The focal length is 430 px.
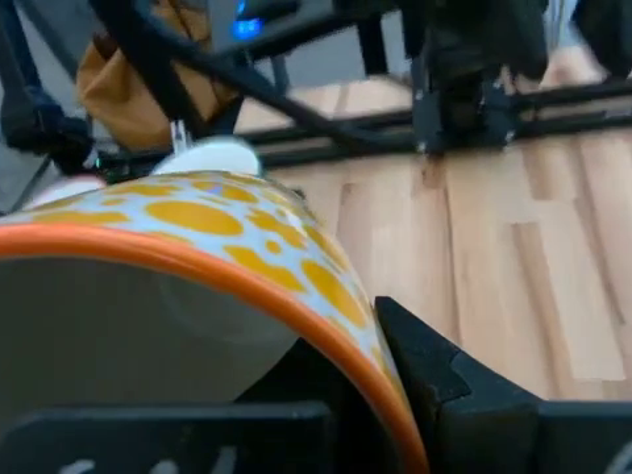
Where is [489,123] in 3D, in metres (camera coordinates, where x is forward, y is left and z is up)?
(0.542, -0.222, 0.146)

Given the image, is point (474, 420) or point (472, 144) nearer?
point (474, 420)

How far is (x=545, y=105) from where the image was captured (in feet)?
1.837

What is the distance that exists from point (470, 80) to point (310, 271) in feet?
1.620

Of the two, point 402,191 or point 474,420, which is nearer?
point 474,420

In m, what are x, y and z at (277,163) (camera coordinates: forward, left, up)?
(0.650, 0.059, 0.110)

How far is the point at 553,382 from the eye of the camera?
0.376 metres

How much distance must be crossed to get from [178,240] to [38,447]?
1.45 inches

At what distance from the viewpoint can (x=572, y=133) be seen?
53.5 cm

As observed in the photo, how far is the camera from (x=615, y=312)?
0.396 meters

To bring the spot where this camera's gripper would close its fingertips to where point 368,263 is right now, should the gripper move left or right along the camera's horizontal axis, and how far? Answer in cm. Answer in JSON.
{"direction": "right", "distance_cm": 4.9}

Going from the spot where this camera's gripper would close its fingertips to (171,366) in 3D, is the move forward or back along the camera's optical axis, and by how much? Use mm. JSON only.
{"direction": "forward", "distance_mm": 46}

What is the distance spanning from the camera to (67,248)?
6.6 cm

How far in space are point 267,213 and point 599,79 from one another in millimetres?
644

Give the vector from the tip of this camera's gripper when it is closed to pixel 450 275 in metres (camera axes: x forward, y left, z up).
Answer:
(0.357, -0.136, -0.024)

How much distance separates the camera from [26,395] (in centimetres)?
12.6

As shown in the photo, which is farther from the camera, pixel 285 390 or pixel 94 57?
pixel 94 57

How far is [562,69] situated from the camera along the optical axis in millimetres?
600

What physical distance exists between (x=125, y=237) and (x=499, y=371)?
40.5 cm

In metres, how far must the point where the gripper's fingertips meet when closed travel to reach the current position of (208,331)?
0.079

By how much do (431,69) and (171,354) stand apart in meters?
0.446

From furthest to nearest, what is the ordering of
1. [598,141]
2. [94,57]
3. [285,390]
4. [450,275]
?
[94,57]
[598,141]
[450,275]
[285,390]

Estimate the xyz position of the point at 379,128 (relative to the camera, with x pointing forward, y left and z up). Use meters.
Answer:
(0.631, -0.095, 0.161)

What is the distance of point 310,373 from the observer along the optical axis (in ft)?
0.218

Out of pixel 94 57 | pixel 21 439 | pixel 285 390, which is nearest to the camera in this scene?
pixel 21 439

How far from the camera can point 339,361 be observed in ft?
0.229
